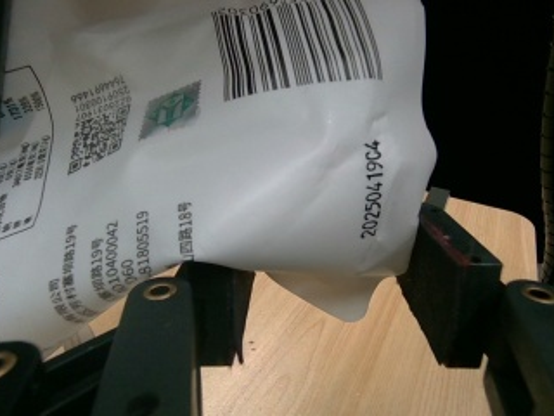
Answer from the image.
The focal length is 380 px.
The depth of the spot at pixel (x=295, y=389) exceeds that of the spot at pixel (x=14, y=188) by 12.4cm.
Measured in 3D, the distance from the spot at pixel (x=14, y=188) to the spot at pixel (x=243, y=61) is 5.9cm.
The range from the camera to the spot at pixel (x=390, y=25) is 6.9cm.
The camera's distance to the spot at pixel (x=380, y=361) comes out to 22.5cm.
Seen from the camera, of the spot at pixel (x=12, y=130) and the spot at pixel (x=253, y=351) the further one is the spot at pixel (x=253, y=351).
